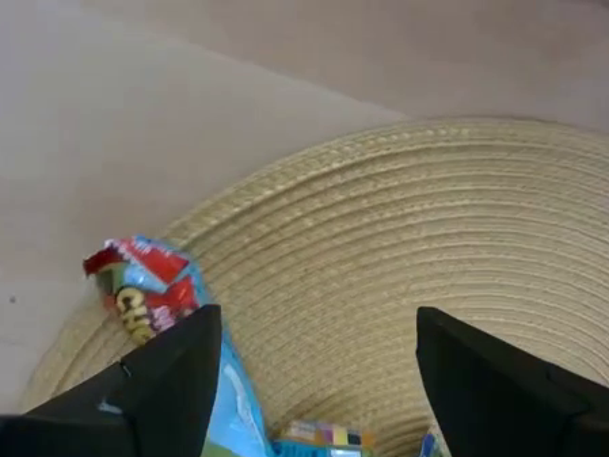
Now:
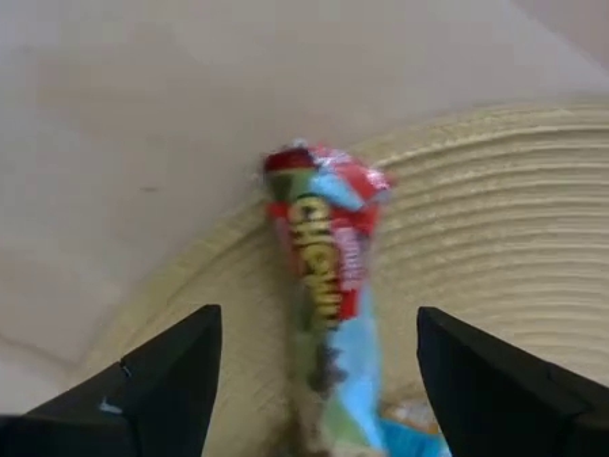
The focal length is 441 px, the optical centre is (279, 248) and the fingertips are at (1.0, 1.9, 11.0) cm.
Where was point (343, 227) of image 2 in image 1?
[159, 307]
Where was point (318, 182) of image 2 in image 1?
[130, 273]
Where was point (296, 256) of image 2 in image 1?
[137, 334]
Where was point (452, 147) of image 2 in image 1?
[260, 201]
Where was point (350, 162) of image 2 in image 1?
[151, 251]
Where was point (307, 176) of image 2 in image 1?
[122, 270]
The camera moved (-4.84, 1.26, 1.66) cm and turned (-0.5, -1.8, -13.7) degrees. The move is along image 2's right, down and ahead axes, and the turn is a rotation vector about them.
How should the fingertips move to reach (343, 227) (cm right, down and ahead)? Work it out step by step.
Same point in image 1: (159, 307)
Lens distortion: small
With the camera's turn undone = (159, 307) rotated by (0.5, 1.8, 13.7) degrees = (164, 274)
Disparity in x = 164 - 343 = -179 px
Pixels from centre = 164 - 279 = -115 px
Depth = (focal length * move right - pixels from centre * move ahead) / disparity = (441 * (-4.84) - (-115) * 1.66) / (-179) = (-2134.44 - (-190.9)) / (-179) = -1943.54 / (-179) = 10.9 cm
Right of the camera = (x - centre x) * depth / focal length = (343 - 279) * 10.9 / 441 = 1.6 cm
Down from the camera = (y - centre y) * depth / focal length = (227 - 248) * 10.9 / 441 = -0.5 cm
Offset = (right, down, depth) - fingertips = (1.6, -0.5, 10.9) - (1.0, 1.9, 11.0) = (0.6, -2.4, -0.1) cm
Would closing now pinch that exact spot? no
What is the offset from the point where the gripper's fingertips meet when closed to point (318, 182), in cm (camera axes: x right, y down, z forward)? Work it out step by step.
Same point in image 1: (130, 273)
Lens distortion: small
With the camera's turn undone = (130, 273) rotated by (0.5, 1.8, 13.7) degrees = (144, 235)
Disparity in x = 144 - 318 = -174 px
Pixels from centre = 144 - 279 = -135 px
Depth = (focal length * move right - pixels from centre * move ahead) / disparity = (441 * (-4.84) - (-135) * 1.66) / (-174) = (-2134.44 - (-224.1)) / (-174) = -1910.34 / (-174) = 11.0 cm
Right of the camera = (x - centre x) * depth / focal length = (318 - 279) * 11.0 / 441 = 1.0 cm
Down from the camera = (y - centre y) * depth / focal length = (182 - 248) * 11.0 / 441 = -1.6 cm
Offset = (right, down, depth) - fingertips = (1.0, -1.6, 11.0) - (1.0, 1.9, 11.0) = (0.0, -3.5, 0.0) cm
Would closing now pinch that exact spot? no
